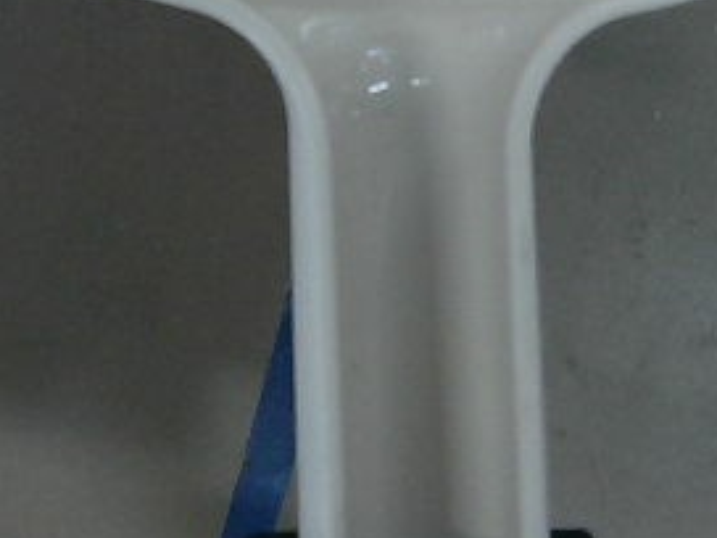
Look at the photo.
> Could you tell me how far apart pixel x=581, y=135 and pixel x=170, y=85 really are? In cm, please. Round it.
8
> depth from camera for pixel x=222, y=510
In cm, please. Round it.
24
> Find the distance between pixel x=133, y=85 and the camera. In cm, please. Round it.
22
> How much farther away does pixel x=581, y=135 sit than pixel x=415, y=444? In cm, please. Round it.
9
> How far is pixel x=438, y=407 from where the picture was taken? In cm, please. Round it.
15
